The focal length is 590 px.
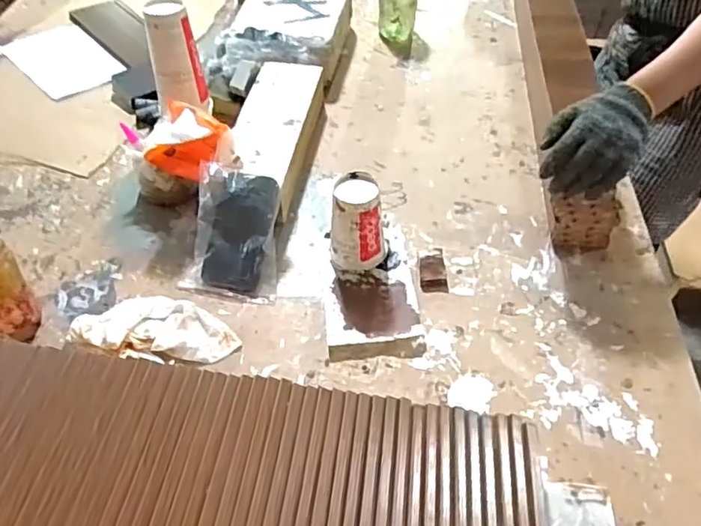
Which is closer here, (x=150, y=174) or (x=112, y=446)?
(x=112, y=446)

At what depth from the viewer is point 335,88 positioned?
47.47 inches

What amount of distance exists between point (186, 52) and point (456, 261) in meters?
0.527

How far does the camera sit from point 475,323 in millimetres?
793

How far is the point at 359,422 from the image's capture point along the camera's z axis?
22.52 inches

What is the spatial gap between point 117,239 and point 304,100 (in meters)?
0.396

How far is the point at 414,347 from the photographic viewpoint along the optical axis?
2.503 feet

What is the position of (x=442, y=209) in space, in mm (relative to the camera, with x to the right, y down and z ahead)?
(150, -87, 957)

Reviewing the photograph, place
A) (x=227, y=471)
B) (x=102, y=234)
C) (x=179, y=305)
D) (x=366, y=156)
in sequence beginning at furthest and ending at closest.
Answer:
(x=366, y=156) → (x=102, y=234) → (x=179, y=305) → (x=227, y=471)

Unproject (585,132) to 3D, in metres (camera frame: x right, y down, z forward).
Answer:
(0.294, -0.163, 0.741)

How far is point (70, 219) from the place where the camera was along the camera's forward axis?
3.036ft

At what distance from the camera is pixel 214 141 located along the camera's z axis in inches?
34.37

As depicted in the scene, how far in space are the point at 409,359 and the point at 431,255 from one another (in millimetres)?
174

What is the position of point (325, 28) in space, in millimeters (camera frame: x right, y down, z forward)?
(-50, -468, 1179)

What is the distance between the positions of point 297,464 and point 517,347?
35.7 centimetres

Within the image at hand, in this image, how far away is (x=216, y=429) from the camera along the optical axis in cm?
56.0

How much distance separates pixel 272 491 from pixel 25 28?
1225 millimetres

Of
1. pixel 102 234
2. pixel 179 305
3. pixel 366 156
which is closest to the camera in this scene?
pixel 179 305

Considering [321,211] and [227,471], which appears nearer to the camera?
[227,471]

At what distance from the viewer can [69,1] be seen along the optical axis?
4.588ft

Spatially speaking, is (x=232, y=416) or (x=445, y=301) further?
(x=445, y=301)

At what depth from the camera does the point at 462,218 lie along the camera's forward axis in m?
0.939

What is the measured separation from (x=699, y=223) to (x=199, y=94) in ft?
6.366
